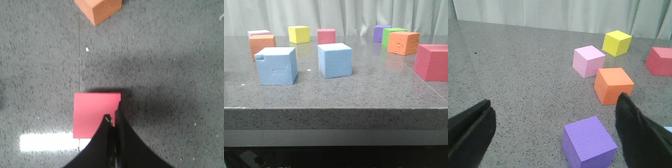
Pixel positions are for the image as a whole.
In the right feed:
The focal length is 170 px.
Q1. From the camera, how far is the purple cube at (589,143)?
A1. 24.9 centimetres.

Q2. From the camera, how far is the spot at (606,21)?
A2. 69.1 centimetres.

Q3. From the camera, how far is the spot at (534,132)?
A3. 32.5 centimetres.

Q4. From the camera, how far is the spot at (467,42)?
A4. 59.5 centimetres.

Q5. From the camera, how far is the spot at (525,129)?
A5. 32.9 centimetres.

